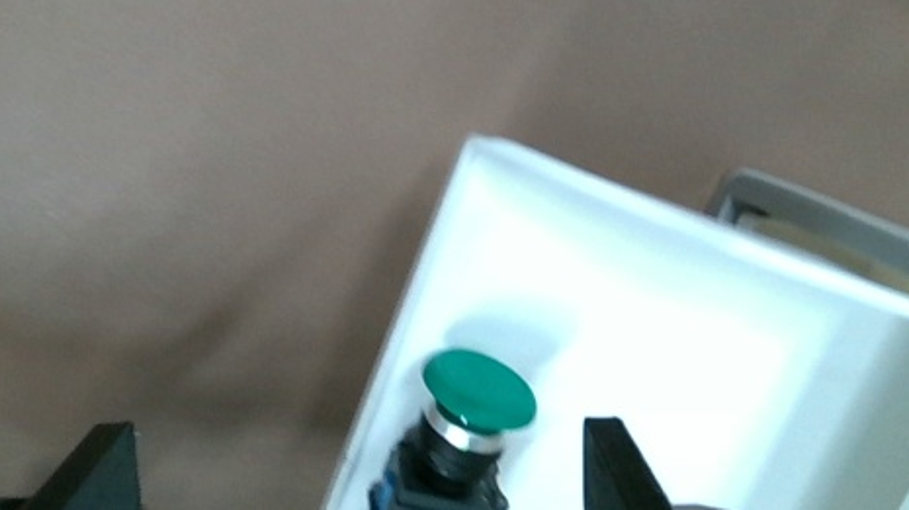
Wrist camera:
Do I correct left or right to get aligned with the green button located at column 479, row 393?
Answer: right
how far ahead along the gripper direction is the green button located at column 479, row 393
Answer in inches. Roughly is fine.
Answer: 3 in
